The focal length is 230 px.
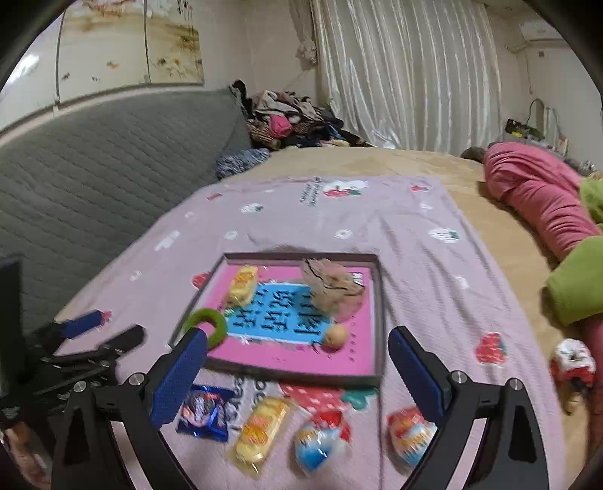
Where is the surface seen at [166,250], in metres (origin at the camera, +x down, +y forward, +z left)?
(-0.034, 0.548, 0.356)

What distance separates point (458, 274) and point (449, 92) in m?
2.602

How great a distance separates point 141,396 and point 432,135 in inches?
110.40

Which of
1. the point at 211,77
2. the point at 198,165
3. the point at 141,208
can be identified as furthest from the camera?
the point at 211,77

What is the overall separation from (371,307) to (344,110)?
234.6 cm

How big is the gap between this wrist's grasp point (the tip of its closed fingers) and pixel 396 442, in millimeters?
163

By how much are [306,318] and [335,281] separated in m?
0.072

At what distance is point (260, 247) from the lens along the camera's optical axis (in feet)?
1.629

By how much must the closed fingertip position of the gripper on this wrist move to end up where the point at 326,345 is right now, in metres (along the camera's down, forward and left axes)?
(0.071, 0.163, -0.034)

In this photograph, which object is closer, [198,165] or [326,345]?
[326,345]

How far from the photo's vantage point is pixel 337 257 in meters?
0.416

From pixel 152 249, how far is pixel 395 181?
2.683 feet

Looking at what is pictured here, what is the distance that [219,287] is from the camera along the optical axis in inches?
16.55

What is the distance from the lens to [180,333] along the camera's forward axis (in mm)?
320

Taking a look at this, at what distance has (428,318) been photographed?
0.988 ft

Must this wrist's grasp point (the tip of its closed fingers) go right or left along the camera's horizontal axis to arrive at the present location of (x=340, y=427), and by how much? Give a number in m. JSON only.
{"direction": "right", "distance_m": 0.035}

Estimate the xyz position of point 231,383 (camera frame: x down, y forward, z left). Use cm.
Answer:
(16.0, 27.0, 9.0)

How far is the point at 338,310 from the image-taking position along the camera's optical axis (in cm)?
32.5

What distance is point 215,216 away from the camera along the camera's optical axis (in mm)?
661

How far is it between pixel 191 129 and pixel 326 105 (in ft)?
5.468

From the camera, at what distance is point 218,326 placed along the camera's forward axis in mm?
326

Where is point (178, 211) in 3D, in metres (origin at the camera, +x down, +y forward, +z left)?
(-0.188, 0.743, 0.437)

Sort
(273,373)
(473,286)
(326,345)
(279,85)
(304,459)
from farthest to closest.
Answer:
1. (279,85)
2. (473,286)
3. (326,345)
4. (273,373)
5. (304,459)

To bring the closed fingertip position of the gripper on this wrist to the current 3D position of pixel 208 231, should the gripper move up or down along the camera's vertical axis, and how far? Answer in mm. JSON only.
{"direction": "up", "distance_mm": 124}

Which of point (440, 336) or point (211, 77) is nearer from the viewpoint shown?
point (440, 336)

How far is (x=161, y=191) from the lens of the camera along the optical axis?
0.819 m

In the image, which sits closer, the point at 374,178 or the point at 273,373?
the point at 273,373
